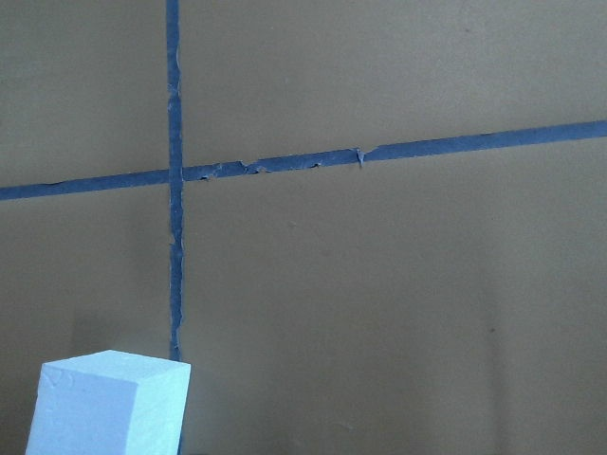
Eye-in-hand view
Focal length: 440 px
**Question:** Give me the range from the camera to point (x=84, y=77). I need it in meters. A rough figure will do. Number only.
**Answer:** 0.33

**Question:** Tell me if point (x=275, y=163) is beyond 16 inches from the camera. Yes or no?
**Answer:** No.

